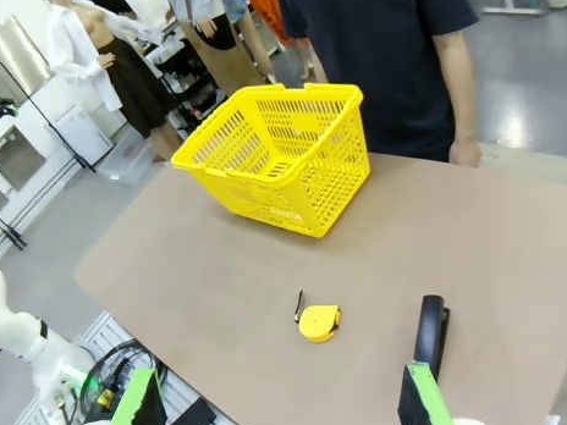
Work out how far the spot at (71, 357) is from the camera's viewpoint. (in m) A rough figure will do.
1.0

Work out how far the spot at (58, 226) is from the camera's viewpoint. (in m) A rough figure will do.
3.9

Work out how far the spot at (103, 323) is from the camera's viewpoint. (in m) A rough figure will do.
1.2

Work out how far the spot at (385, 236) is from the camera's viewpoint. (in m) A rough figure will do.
0.8

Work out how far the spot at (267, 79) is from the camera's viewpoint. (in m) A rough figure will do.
2.6

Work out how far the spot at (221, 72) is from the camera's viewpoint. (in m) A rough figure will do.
2.3

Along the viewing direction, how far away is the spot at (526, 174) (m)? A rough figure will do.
1.9

